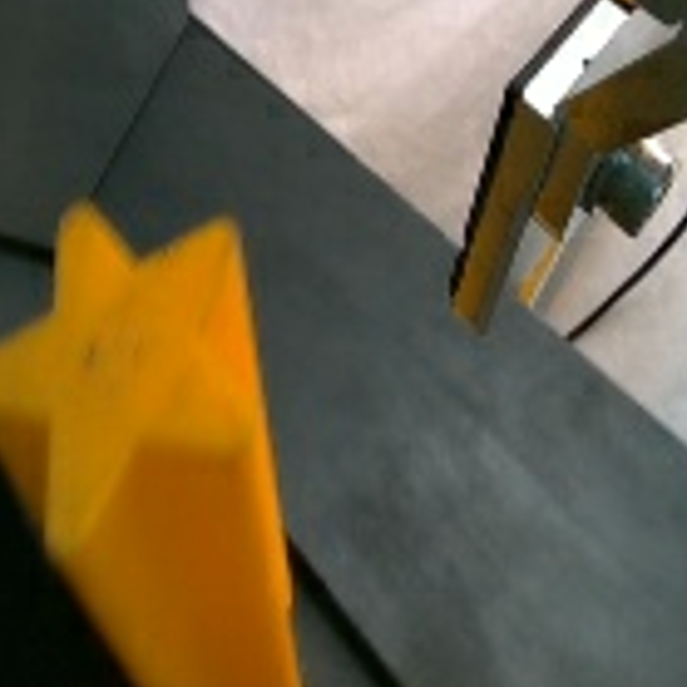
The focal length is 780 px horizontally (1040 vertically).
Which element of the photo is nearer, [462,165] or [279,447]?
[279,447]

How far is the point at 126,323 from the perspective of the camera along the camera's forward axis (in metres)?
0.136

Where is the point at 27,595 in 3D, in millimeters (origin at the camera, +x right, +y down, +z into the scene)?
(-75, 45, 181)

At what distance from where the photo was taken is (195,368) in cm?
13.2

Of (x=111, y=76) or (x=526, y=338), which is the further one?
(x=111, y=76)

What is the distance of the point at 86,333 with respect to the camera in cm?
13.5

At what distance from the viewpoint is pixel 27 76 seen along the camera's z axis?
461 millimetres

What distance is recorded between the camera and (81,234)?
14.4 centimetres

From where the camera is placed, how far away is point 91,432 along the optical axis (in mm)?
128

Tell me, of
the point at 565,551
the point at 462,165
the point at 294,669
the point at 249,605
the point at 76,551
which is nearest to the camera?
the point at 76,551

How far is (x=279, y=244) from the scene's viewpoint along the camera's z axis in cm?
50.6

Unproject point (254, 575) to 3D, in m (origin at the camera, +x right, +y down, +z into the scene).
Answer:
(-0.019, 0.036, 0.165)

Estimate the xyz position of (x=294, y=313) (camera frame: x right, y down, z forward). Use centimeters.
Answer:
(-3.1, -1.4, 47.9)

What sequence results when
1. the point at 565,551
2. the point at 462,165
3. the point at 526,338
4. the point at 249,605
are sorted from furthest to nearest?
the point at 462,165 → the point at 526,338 → the point at 565,551 → the point at 249,605

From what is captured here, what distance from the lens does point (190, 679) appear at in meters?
0.189

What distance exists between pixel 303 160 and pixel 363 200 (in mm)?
50

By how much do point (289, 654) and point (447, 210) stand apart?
443mm

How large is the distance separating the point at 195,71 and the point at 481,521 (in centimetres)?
33.6

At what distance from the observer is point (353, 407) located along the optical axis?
449 millimetres

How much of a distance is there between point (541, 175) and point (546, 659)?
310mm

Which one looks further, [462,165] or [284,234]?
[462,165]

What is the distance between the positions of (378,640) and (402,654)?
12mm

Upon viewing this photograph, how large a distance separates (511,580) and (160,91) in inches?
14.17
